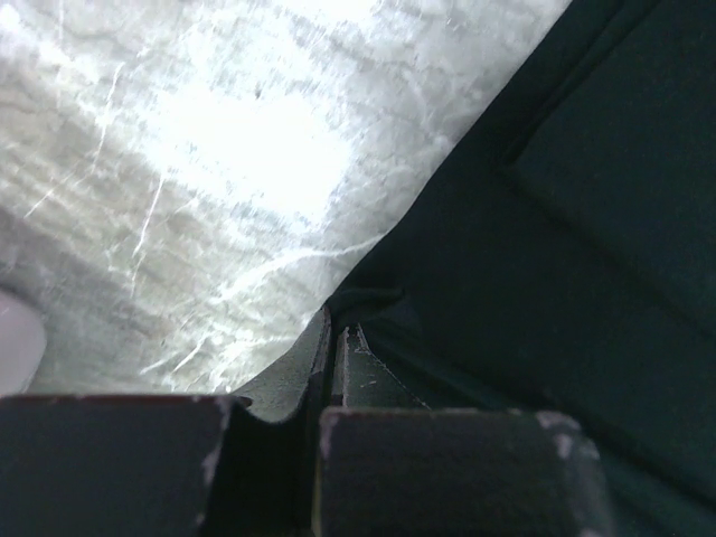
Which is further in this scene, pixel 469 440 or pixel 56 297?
pixel 56 297

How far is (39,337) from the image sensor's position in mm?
174

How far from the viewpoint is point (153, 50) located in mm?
129

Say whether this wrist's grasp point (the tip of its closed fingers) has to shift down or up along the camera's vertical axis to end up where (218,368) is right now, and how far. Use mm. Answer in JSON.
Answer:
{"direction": "down", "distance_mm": 23}

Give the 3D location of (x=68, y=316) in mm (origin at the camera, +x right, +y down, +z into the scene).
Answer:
(-119, 18, 179)

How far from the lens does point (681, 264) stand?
14.2 cm

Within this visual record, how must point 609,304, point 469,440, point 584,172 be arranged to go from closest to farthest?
point 469,440 → point 584,172 → point 609,304

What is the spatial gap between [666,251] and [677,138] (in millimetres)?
36

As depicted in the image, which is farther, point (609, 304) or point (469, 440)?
point (609, 304)

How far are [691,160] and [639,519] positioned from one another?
166 millimetres

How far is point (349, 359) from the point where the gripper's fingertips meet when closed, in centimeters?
5.0

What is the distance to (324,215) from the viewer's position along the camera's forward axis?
0.485ft

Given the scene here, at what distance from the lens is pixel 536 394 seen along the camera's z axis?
0.567 feet

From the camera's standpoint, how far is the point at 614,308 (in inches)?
6.01

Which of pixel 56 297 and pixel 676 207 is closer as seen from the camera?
pixel 676 207

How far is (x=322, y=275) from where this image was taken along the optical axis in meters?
0.16

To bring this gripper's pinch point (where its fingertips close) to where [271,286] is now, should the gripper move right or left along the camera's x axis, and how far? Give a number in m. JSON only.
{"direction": "left", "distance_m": 0.026}

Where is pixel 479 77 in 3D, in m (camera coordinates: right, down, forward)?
(0.035, -0.055, 0.124)

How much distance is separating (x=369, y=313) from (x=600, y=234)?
0.08m

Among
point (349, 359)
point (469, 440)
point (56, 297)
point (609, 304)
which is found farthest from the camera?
point (56, 297)

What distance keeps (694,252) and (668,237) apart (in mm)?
10

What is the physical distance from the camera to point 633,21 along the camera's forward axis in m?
0.11

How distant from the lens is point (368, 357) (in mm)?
102

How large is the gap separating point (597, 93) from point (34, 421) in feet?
0.47

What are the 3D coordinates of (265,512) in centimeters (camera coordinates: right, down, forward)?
(-1.1, 2.9, 5.3)

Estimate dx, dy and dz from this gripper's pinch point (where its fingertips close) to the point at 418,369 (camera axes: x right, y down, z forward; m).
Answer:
(0.030, 0.021, 0.021)

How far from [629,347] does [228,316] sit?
0.496ft
